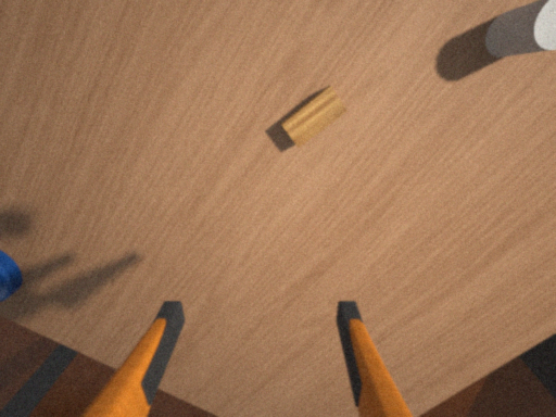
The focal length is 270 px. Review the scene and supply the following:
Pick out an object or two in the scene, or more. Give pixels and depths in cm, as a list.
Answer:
- block (314, 116): 27.4 cm
- cylinder (523, 29): 22.0 cm

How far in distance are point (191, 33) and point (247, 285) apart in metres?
0.306

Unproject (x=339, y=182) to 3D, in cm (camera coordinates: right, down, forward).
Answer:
(7.2, -3.0, 32.3)

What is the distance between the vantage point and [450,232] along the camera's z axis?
34.6 cm

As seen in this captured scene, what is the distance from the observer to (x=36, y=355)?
1368mm

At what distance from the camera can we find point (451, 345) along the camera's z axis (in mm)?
424

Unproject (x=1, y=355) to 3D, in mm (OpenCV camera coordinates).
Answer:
(-1384, 737, 1374)

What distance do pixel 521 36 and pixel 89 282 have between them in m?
0.555

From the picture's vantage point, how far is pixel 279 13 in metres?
0.258

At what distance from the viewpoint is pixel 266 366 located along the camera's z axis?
45.4cm

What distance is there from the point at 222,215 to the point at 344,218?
0.503 feet

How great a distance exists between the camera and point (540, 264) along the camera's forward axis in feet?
1.185

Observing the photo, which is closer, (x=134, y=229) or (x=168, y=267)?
(x=134, y=229)

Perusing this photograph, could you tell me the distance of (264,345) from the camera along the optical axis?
0.435 metres

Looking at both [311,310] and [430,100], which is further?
[311,310]

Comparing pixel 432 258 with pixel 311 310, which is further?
pixel 311 310

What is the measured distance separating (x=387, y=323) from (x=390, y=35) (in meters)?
0.371

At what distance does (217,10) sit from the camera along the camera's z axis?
25.8 centimetres
